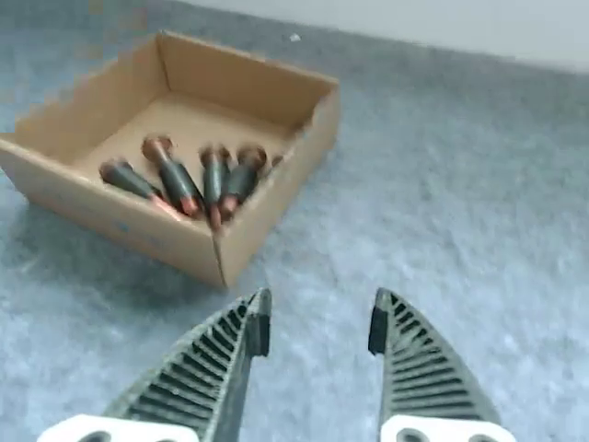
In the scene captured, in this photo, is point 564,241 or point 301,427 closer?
point 301,427

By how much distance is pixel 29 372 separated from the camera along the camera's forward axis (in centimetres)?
19.7

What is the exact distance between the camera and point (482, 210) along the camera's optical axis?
272 millimetres

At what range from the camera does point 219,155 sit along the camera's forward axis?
11.13 inches

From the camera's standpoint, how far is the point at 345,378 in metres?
0.20

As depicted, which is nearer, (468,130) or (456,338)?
(456,338)

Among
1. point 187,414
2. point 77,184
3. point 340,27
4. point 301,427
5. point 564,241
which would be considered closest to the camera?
point 187,414

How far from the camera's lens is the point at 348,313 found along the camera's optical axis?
0.22 m

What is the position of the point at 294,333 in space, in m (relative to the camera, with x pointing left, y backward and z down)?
(0.005, -0.213, 0.058)

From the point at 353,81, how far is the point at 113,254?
0.25 m

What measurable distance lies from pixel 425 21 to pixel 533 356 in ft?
1.06

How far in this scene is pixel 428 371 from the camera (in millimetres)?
90

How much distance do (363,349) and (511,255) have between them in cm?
11.1

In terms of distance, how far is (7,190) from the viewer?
27.4cm

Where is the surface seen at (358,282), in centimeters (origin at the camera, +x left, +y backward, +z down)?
(-3.0, -23.3, 3.4)

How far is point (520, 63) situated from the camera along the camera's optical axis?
394 millimetres

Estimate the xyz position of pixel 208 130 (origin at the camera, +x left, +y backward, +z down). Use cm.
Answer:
(7.4, -31.7, -7.0)

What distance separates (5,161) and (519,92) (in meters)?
0.39

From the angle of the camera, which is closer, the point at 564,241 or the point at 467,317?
the point at 467,317

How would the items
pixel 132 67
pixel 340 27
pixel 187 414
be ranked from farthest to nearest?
pixel 340 27, pixel 132 67, pixel 187 414

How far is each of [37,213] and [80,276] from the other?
0.06 metres

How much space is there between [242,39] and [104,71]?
17.0 centimetres

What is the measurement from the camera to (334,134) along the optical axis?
1.000 feet
